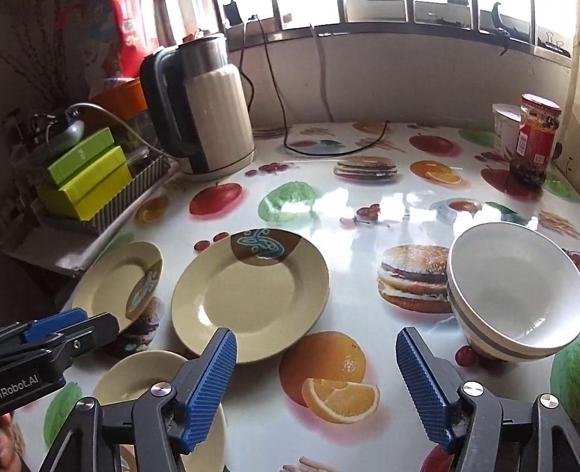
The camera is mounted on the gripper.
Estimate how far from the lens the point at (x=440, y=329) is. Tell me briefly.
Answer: Roughly 194 mm.
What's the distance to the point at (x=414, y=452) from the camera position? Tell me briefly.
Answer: Estimated at 129 mm.
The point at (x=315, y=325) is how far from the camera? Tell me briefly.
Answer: Roughly 223 mm from the viewpoint.
